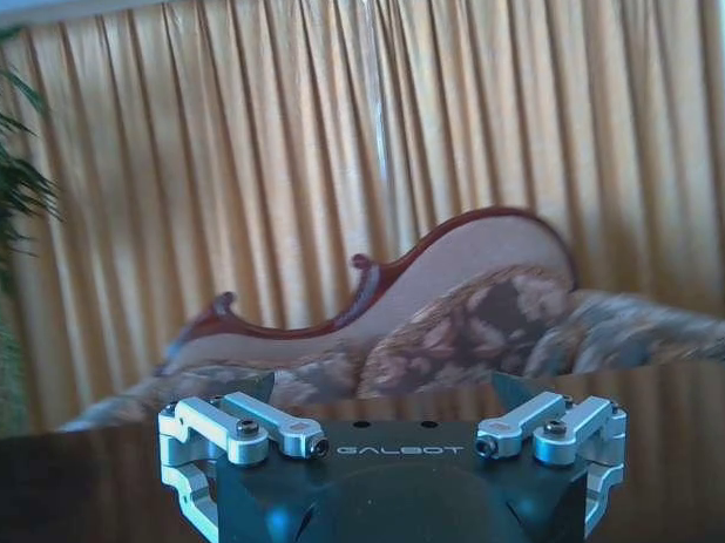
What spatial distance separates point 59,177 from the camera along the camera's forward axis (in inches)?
94.49

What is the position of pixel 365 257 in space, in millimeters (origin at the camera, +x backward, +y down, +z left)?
(-1822, -55, -12)

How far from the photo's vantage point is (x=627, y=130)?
2236 millimetres

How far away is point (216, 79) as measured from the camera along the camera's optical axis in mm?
2330

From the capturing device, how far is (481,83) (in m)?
2.284

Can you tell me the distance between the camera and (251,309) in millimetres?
2402

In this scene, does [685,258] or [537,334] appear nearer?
[537,334]

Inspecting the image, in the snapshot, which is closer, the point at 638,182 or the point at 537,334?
the point at 537,334

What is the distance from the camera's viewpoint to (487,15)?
7.419 ft

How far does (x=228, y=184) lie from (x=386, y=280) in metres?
1.069

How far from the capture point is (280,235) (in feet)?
7.721

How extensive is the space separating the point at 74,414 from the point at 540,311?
244.9cm

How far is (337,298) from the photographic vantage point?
237.2cm

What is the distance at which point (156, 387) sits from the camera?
1713 millimetres

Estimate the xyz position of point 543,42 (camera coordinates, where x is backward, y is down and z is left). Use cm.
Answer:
(-224.2, -112.2, -88.8)

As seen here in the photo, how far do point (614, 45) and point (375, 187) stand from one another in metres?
1.345

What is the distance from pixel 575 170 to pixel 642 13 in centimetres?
80.9

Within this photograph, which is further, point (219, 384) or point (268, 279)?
point (268, 279)

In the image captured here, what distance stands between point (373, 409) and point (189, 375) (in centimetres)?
120.2

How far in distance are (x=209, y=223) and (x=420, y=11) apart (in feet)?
4.950

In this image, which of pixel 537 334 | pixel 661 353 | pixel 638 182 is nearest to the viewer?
pixel 661 353

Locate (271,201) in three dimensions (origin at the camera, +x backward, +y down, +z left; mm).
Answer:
(-2346, -359, 463)

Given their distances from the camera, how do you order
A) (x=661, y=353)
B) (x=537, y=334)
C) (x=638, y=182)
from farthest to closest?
1. (x=638, y=182)
2. (x=537, y=334)
3. (x=661, y=353)
